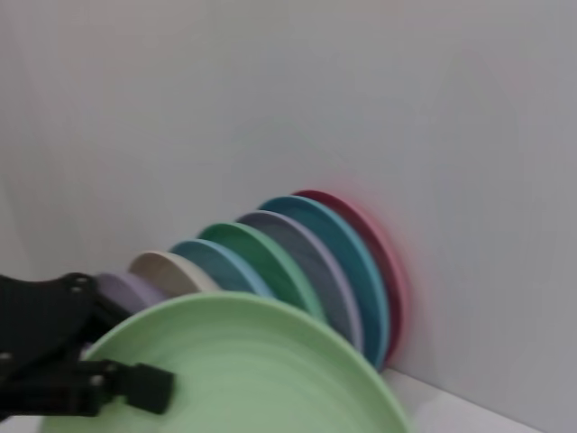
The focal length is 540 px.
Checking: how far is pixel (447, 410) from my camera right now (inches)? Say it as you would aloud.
Nineteen inches
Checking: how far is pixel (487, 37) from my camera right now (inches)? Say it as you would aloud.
Fifteen inches
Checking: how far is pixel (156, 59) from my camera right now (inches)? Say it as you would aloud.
Twenty-five inches
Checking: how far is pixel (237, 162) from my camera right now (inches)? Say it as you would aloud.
Twenty-three inches
